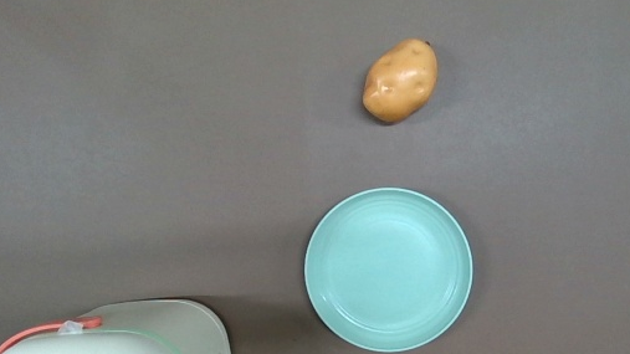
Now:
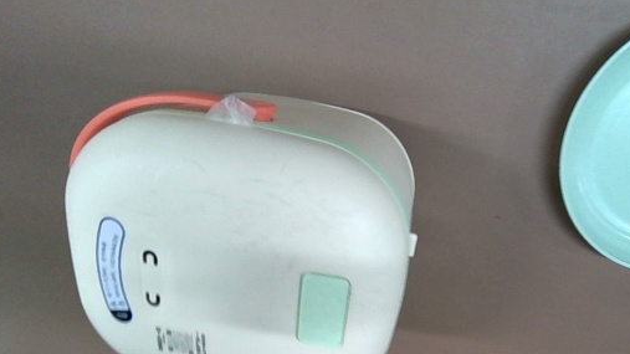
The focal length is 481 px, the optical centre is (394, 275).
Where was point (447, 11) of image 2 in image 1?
[220, 229]
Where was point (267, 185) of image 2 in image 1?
out of view
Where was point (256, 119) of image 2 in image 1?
[85, 328]
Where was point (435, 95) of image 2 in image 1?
[229, 276]
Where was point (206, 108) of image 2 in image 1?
[57, 329]
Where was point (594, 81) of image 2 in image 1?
[310, 247]
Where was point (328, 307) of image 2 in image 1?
out of view
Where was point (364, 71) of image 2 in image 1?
[182, 273]
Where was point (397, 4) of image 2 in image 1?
[190, 232]
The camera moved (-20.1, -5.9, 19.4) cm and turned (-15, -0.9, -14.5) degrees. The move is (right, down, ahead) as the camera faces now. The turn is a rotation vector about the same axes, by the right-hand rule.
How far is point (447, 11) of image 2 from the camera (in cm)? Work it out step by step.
Match in image 1: (220, 229)
Lens distortion: small
With the camera's turn undone = (220, 229) rotated by (15, 0.9, 14.5) degrees = (251, 52)
Parallax in x = 251 − 447 = -196 px
Pixels from centre = 251 − 394 = -143 px
Depth = (focal length × move right − pixels from centre × move ahead) / parallax = (481 × (-20.1) − (-143) × 19.4) / (-196) = (-9668.1 − (-2774.2)) / (-196) = -6893.9 / (-196) = 35.2 cm
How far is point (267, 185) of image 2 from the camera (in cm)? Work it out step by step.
Match in image 1: out of view, so can't triangulate
Estimated depth ≈ 23.0 cm
